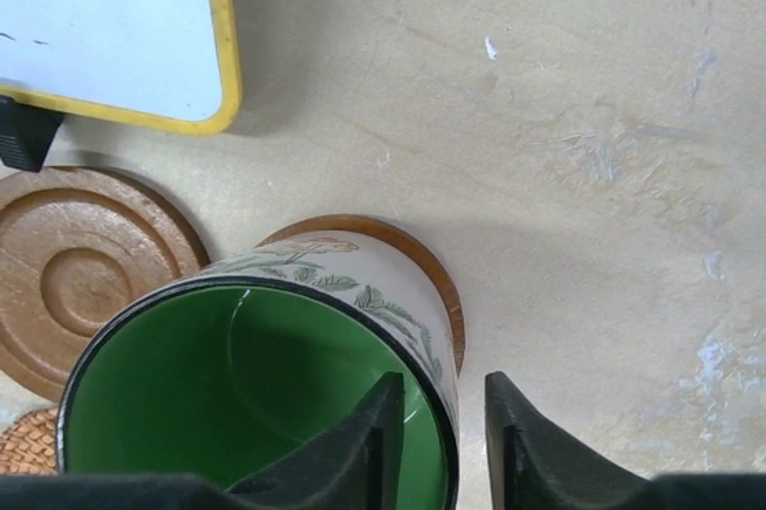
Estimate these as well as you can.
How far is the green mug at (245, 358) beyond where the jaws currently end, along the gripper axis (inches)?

1.8 in

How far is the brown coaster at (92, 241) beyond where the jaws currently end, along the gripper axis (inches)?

3.5 in

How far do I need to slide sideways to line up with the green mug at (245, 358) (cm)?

left 8.2 cm

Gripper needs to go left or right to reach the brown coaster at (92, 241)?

left

